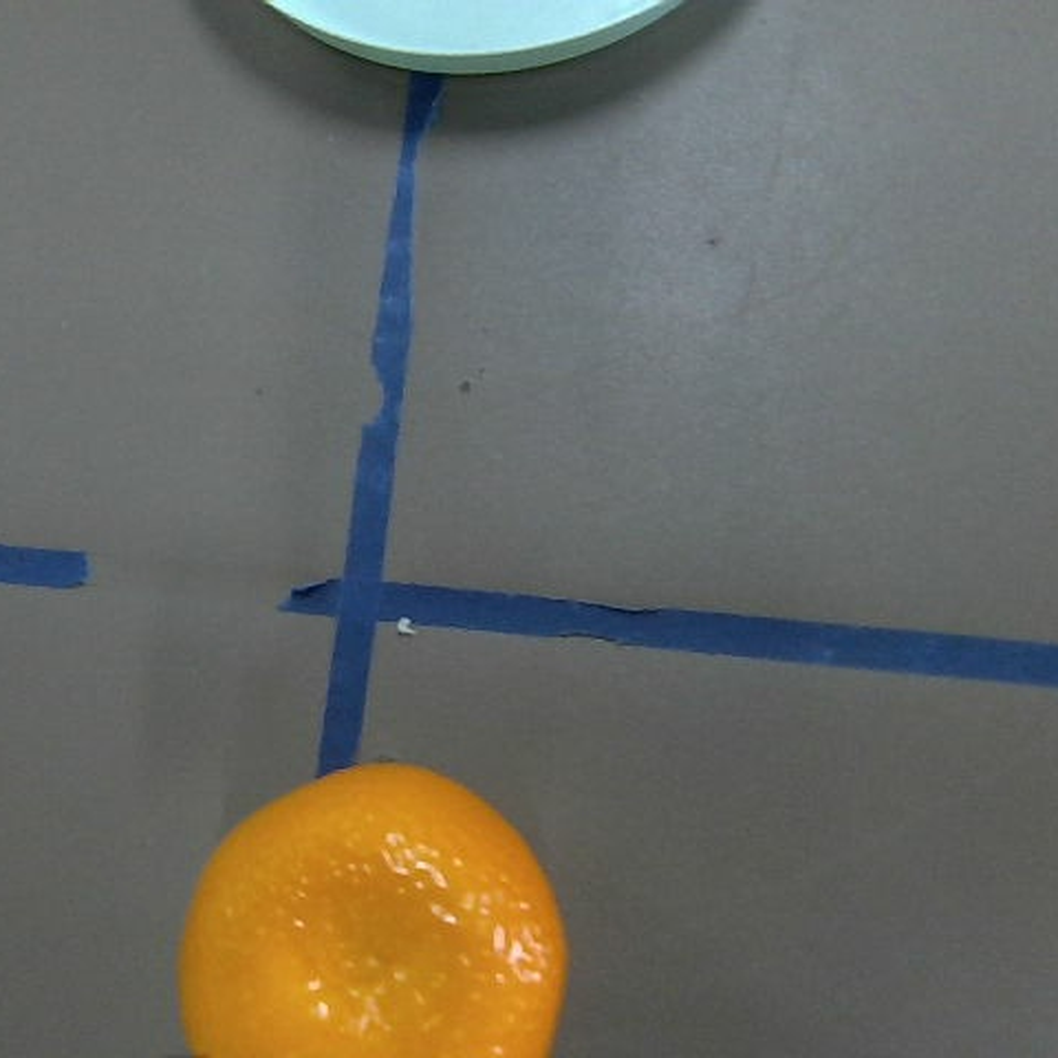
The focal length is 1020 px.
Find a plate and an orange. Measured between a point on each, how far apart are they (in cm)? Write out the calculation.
Plate: pixel (415, 34), depth ≈ 27.0 cm
Orange: pixel (375, 915), depth ≈ 18.9 cm
Offset in the image plane ≈ 20.3 cm
Depth offset = 27.0 − 18.9 = 8.1 cm
Total distance = √(offset in the image plane² + depth offset²) = √(20.3² + 8.1²) = 21.9 cm
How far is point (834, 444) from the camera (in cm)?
24.9
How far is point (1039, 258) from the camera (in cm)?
25.3
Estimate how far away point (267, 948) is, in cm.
19.0
